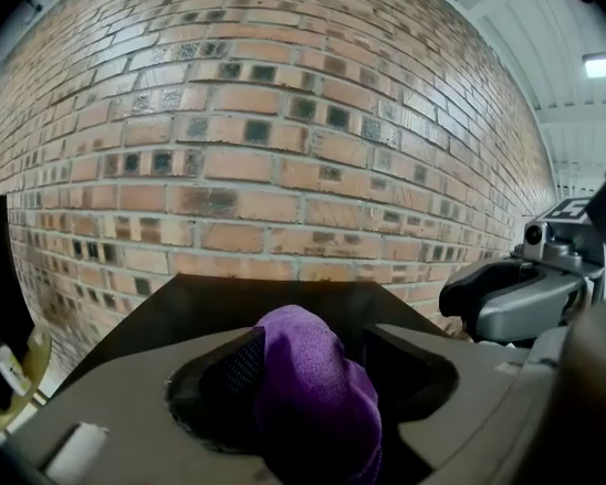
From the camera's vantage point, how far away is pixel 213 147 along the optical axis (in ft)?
0.793

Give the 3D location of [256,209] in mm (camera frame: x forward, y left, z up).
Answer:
(280, 81, 57)

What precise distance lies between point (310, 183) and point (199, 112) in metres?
0.239

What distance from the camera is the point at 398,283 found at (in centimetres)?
37.9

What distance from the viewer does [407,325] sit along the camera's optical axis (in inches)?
7.55

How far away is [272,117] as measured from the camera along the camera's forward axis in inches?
9.71

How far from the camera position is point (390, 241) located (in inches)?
13.59

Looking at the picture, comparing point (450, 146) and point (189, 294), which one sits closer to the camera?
point (189, 294)

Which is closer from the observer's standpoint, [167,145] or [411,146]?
[167,145]

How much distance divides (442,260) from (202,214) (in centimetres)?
60.6

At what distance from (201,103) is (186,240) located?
248 millimetres

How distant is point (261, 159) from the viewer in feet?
0.859

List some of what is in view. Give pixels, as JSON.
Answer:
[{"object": "cloth", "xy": [315, 398]}]

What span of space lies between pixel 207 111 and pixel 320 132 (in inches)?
8.06

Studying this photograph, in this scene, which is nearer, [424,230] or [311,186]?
[311,186]

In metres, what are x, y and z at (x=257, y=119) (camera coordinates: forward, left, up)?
(0.243, 0.080, 0.211)

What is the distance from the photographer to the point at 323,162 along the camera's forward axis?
281 millimetres

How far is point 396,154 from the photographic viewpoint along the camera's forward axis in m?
0.301
